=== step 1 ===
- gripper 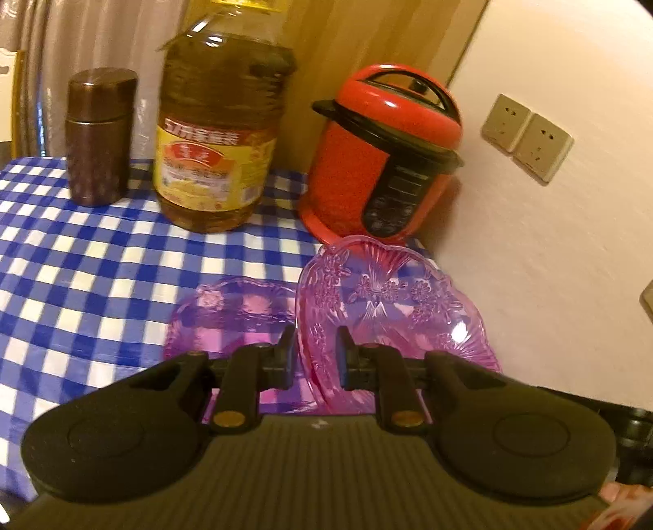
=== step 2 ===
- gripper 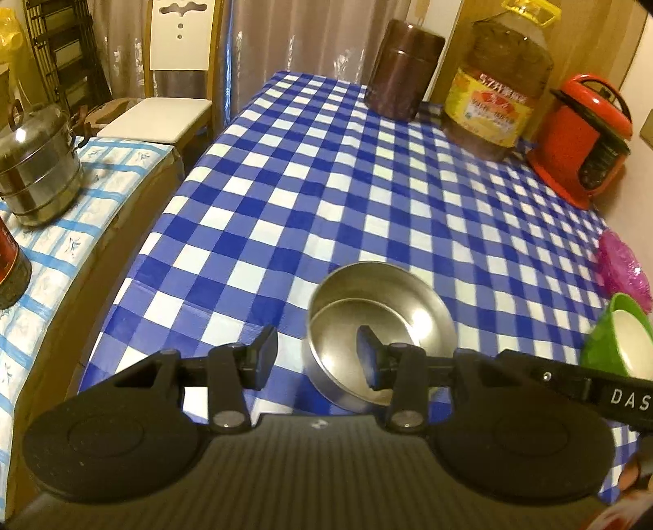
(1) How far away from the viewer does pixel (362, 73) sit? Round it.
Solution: 52 inches.
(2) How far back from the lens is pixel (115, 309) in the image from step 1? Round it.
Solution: 11 inches.
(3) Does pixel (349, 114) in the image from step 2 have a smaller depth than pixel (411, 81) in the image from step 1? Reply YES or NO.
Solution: NO.
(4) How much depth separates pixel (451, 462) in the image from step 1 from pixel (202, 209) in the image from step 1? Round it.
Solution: 13 inches.
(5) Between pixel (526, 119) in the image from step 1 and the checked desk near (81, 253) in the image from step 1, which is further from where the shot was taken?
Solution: Pixel (526, 119) in the image from step 1.
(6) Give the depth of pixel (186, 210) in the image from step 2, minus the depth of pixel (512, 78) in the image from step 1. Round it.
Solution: -3 inches.
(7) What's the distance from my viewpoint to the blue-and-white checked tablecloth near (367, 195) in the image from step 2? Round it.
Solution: 15 inches.
